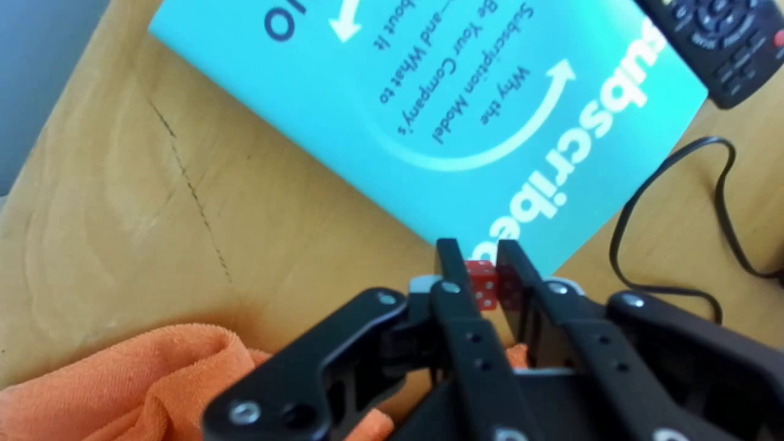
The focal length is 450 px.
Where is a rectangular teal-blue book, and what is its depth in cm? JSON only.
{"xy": [497, 112], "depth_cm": 22.8}
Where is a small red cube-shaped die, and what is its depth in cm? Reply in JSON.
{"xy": [480, 268], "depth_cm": 16.6}
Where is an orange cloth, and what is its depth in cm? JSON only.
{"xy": [131, 394], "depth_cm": 26.5}
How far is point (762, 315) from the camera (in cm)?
32.7
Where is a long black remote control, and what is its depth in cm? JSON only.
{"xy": [723, 32], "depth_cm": 23.3}
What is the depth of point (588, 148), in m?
0.236
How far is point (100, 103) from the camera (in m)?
0.226
